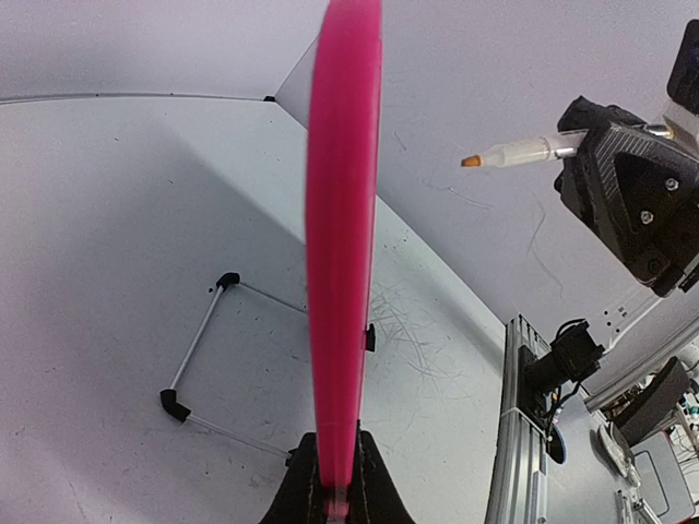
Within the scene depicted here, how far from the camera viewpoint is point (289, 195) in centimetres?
53.3

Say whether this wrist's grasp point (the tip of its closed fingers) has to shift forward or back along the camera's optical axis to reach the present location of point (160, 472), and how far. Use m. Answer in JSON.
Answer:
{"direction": "forward", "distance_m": 0.096}

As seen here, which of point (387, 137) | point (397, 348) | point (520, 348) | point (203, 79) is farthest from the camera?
point (387, 137)

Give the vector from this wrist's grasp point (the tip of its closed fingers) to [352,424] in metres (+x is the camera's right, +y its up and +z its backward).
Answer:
(0.002, 0.023, 0.034)

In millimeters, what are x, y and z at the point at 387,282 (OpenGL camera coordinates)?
(68, -39, -536)

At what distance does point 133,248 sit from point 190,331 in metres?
0.093

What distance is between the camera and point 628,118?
5.06 inches

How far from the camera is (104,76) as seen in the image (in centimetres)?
42.1

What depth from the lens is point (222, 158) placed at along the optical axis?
19.34 inches

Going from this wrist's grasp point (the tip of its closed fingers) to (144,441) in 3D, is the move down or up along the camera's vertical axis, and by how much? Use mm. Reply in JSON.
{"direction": "down", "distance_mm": 69}

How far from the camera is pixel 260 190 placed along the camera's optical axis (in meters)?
0.495

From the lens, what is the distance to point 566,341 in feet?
1.678

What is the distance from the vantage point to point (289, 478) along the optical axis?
69 millimetres

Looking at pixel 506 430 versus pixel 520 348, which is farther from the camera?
pixel 520 348

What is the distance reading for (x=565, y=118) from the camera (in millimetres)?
120

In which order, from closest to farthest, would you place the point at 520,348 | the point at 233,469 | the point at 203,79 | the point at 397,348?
the point at 233,469
the point at 397,348
the point at 203,79
the point at 520,348

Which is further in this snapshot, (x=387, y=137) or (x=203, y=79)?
(x=387, y=137)

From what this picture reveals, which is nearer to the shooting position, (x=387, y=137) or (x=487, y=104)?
(x=487, y=104)

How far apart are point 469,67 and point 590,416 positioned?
0.842 meters

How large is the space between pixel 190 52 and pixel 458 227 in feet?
1.972

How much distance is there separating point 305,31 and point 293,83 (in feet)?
0.457

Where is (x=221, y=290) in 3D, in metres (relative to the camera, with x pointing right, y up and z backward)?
(-0.110, -0.033, -0.333)

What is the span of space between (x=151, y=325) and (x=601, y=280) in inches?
30.97

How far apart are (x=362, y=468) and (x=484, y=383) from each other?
1.672ft

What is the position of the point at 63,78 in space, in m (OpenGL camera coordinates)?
(-0.371, 0.238, -0.365)

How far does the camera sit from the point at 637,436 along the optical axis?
1087 mm

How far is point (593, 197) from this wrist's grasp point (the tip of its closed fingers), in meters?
0.136
